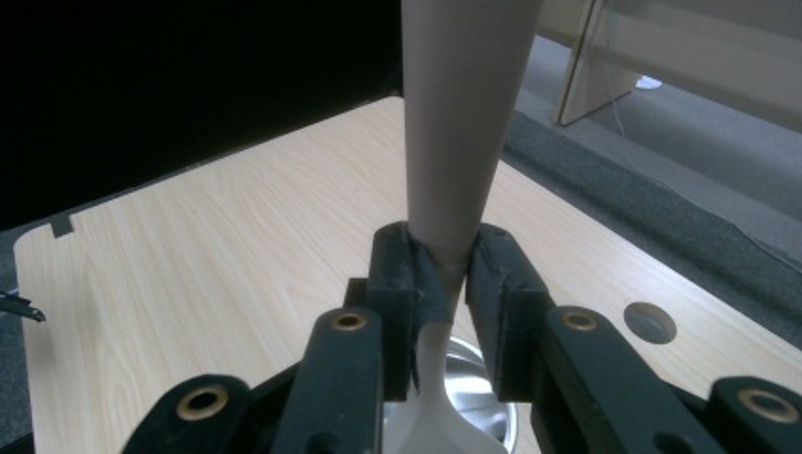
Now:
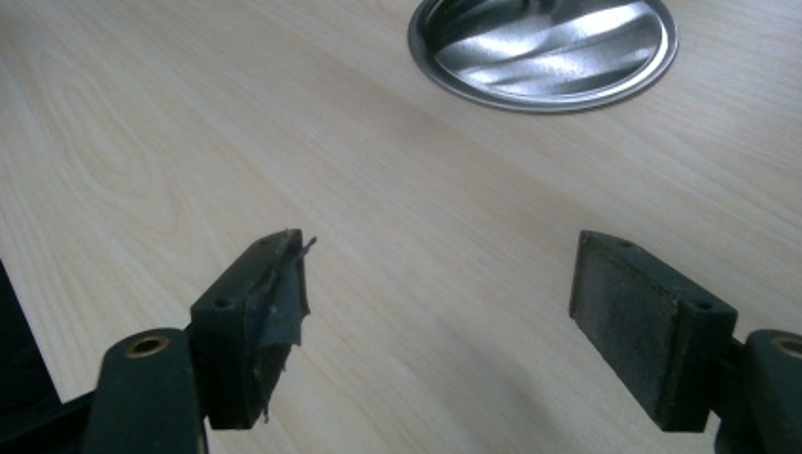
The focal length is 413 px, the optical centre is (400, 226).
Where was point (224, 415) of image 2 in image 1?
on the gripper
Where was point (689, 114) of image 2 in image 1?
out of view
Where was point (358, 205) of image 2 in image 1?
out of view
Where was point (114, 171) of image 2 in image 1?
out of view
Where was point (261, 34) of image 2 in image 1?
[254, 364]
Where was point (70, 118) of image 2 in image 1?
[113, 419]
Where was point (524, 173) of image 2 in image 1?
out of view
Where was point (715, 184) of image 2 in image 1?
out of view
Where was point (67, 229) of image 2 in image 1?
out of view
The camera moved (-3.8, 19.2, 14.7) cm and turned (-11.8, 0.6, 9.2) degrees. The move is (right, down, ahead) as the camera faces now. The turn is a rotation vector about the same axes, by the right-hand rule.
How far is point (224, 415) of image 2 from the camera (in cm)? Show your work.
In image 1: it moves with the camera, so can't triangulate
Depth ≈ 6.8 cm
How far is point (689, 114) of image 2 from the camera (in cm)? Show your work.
In image 1: out of view, so can't triangulate
Depth ≈ 19.2 cm
